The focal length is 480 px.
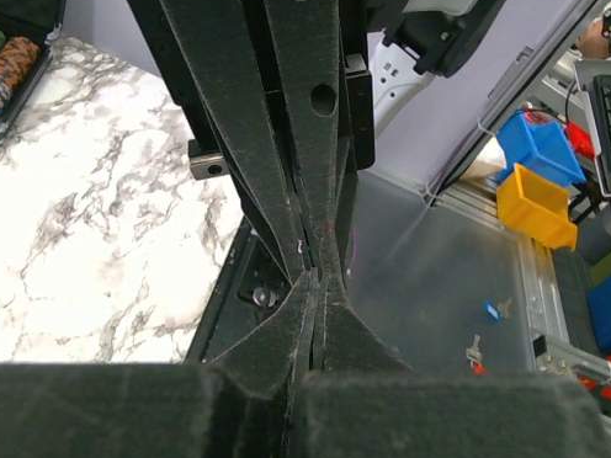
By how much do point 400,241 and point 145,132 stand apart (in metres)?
0.445

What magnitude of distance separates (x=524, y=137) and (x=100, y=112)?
826mm

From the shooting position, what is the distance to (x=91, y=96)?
0.754m

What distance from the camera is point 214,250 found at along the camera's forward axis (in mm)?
667

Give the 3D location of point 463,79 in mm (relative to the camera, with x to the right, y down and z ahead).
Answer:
(259, -245, 767)

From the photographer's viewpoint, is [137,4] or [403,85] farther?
[403,85]

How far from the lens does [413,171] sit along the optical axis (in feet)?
2.989

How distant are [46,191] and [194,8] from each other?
1.878 feet

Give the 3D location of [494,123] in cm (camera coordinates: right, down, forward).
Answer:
(31.7, -17.7, 78.4)

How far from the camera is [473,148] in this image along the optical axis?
0.824 meters

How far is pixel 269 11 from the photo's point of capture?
0.134 metres

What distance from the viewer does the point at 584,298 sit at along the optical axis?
232.5 centimetres

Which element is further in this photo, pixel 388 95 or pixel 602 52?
pixel 602 52

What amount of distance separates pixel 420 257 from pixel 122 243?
467 millimetres

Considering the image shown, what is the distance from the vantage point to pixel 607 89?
557 mm

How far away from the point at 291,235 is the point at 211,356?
1.502ft

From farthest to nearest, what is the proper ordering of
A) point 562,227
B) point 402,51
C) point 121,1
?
point 562,227
point 121,1
point 402,51

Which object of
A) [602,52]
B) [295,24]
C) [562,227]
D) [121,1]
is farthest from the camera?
[602,52]

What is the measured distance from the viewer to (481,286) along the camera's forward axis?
826mm

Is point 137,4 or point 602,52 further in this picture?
point 602,52

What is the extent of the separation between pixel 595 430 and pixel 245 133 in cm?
13.2

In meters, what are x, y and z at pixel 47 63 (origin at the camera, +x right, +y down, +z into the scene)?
(-0.376, -0.242, 0.726)

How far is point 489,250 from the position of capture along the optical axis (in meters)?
0.898
